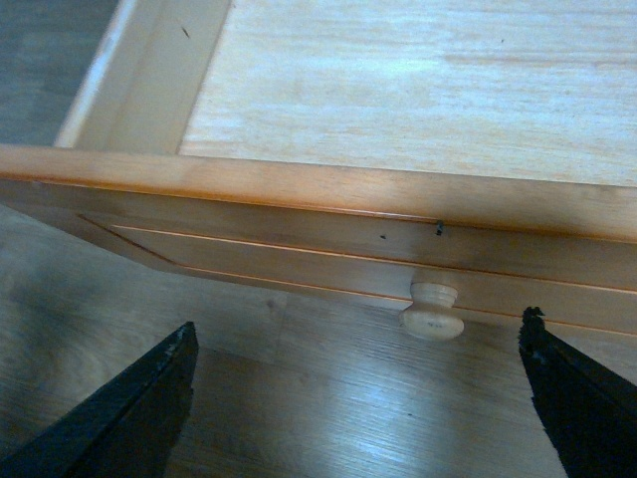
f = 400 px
- Measure how far the spot at (83,118) and the spot at (508,154) are from each other. Answer in centimeters. Answer in a sentence.
- A string stretched from the spot at (83,118) to the spot at (508,154) would measure 20.8 cm.
- Distance, the spot at (426,116) to the spot at (508,191) (centimeters)? Answer in a sentence.
- Going straight from the spot at (426,116) to the spot at (508,191) covers 14.2 cm.
- How far into the scene is the spot at (499,149), counting from the camera (centimeters)? Answer in a sentence.
- The depth at the spot at (499,149) is 20.7 cm.
